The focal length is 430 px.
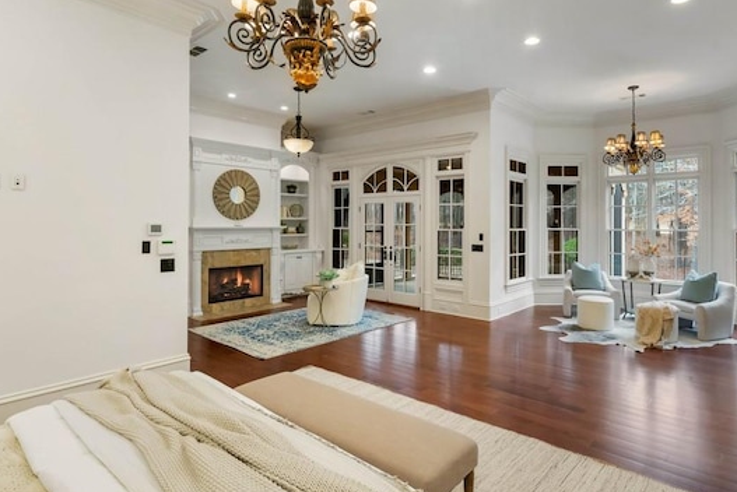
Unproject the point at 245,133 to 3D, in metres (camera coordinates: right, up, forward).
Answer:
(-2.11, 1.96, 7.52)

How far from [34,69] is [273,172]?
183 inches

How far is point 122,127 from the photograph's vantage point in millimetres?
3516

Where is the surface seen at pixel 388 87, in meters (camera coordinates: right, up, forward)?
(0.28, 2.24, 5.98)

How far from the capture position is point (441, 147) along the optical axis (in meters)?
6.74

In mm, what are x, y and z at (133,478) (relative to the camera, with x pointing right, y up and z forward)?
(-721, -715, 1418)

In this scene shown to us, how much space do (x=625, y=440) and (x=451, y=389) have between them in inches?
54.0

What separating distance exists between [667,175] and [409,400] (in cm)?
592

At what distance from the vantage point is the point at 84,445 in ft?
5.40

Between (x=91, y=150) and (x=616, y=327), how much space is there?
6113 millimetres

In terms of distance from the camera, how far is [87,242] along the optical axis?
3.39 metres

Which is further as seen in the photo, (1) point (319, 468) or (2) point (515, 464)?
(2) point (515, 464)

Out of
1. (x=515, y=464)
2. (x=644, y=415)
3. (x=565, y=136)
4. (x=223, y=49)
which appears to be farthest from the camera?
(x=565, y=136)

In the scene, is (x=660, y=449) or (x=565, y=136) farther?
(x=565, y=136)

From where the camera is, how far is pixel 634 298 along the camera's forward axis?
694 centimetres

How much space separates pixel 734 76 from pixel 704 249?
253cm

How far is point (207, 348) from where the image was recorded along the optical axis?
5.08 metres

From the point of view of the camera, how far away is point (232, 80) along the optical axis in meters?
5.88

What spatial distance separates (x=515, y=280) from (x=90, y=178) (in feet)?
18.9

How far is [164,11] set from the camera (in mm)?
3644

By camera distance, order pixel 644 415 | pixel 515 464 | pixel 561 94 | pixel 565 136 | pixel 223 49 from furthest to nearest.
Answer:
1. pixel 565 136
2. pixel 561 94
3. pixel 223 49
4. pixel 644 415
5. pixel 515 464

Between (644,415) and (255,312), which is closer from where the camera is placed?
(644,415)

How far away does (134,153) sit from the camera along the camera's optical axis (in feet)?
11.8
